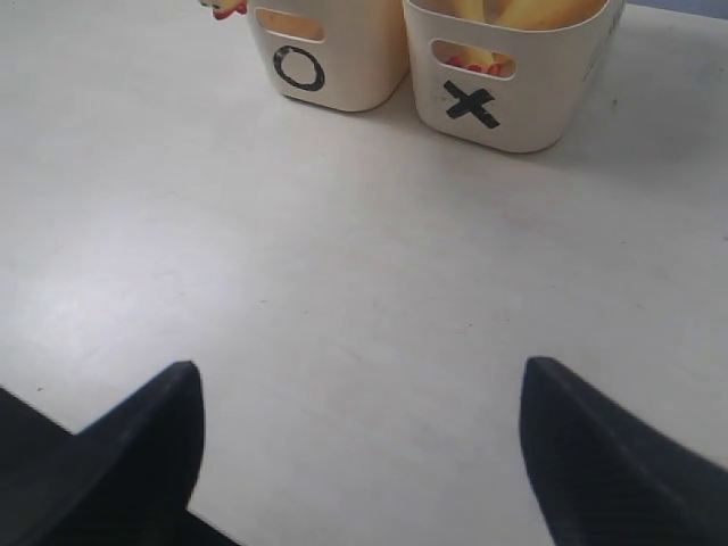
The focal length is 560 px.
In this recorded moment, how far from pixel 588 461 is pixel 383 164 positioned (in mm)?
490

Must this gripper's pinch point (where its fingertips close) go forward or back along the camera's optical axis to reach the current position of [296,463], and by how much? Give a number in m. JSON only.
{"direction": "forward", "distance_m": 0.285}

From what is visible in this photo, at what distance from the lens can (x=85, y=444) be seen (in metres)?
0.084

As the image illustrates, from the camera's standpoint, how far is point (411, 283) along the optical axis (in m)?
0.479

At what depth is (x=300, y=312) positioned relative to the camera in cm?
47.6

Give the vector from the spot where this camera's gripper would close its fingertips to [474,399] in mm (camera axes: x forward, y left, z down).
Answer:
(296, -84, 79)

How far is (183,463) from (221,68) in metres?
0.653

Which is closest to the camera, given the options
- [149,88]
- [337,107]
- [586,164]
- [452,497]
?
[452,497]

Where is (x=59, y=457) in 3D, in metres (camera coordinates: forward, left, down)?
(0.081, 0.043, 0.030)

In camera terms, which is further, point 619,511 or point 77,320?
point 77,320

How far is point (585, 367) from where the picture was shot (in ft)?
1.381

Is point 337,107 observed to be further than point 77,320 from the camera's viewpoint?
Yes

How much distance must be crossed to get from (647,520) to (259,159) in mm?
552

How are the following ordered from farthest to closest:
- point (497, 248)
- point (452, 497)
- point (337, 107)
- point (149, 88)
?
point (149, 88) → point (337, 107) → point (497, 248) → point (452, 497)

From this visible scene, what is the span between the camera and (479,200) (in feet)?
1.718

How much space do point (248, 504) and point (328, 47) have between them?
40.4 centimetres

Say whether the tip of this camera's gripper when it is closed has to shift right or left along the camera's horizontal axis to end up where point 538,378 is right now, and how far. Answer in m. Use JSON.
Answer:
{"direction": "right", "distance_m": 0.034}

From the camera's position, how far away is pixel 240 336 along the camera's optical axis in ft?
1.543

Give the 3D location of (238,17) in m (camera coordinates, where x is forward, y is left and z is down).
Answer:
(0.748, 0.164, -0.308)

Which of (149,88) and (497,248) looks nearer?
(497,248)

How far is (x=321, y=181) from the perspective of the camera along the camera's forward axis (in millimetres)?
561

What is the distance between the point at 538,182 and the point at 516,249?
8.1 centimetres

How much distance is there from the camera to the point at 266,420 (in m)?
0.426

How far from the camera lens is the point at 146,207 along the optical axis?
1.865 ft

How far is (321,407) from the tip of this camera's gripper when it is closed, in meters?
0.320

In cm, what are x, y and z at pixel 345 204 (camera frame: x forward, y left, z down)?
(54.0, 1.6, -4.4)
